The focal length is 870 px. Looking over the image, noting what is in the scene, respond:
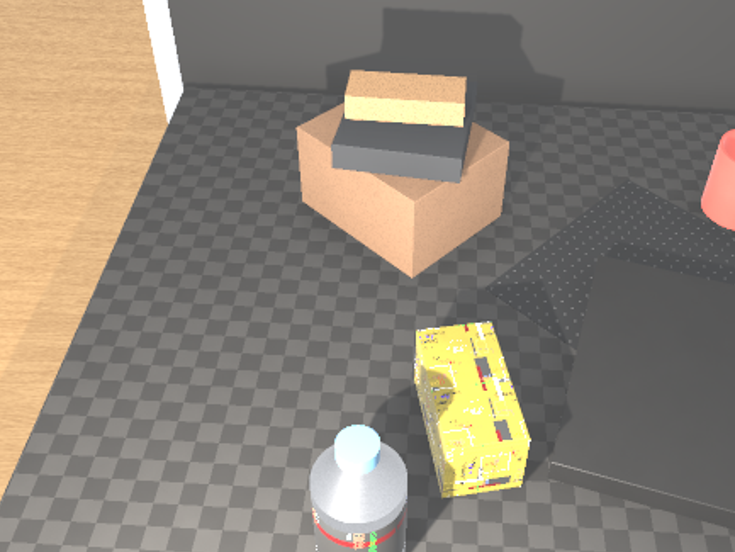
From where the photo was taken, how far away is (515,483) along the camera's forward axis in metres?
0.70

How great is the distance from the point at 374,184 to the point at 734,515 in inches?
16.86

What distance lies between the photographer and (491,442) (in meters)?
0.65

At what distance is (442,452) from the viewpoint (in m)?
0.67

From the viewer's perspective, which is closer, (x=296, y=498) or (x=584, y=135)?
(x=296, y=498)

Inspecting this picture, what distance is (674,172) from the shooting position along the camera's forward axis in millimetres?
994

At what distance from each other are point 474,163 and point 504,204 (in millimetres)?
123

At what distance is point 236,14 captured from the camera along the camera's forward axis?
1.08 meters

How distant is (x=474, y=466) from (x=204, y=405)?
0.25 metres

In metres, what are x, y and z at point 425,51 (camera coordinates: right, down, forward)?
(0.073, -0.282, 1.087)

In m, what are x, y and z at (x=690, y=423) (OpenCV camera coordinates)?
(0.269, 0.123, 0.713)

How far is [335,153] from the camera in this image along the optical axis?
0.83 metres

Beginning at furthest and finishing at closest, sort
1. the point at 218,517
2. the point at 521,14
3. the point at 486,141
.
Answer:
the point at 521,14
the point at 486,141
the point at 218,517

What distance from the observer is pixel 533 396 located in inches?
30.20

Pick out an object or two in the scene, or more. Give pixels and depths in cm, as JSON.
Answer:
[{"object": "box", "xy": [469, 410], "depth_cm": 67.5}, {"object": "bottle", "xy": [359, 510], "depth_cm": 57.7}]

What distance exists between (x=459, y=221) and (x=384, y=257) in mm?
85

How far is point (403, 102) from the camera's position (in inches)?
32.67
